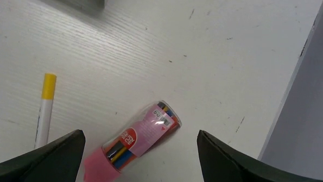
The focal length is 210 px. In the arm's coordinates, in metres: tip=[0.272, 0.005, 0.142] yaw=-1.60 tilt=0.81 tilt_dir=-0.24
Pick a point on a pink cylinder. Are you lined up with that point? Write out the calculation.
Pink cylinder: at (133, 144)
Where the gripper would land, going straight down: (122, 114)
Offset right in the image ≈ 0.008 m
Offset up in the image ≈ -0.032 m
Image right, in the arm's axes = (cos(yaw), sin(yaw)) = (cos(-1.60), sin(-1.60)) = (-0.029, -1.000)
Image up, in the arm's axes = (-sin(yaw), cos(yaw)) = (1.000, -0.029)
Move = offset right × image right + offset up × image up = 0.008 × (-0.029, -1.000) + (-0.032) × (1.000, -0.029) = (-0.032, -0.007) m
New position = tip + move = (0.272, 0.005) + (-0.032, -0.007) = (0.240, -0.002) m
Distance to move = √((-0.032)² + (-0.007)²) = 0.033 m
Lined up (within 0.02 m)? 0.033 ≥ 0.02, so no
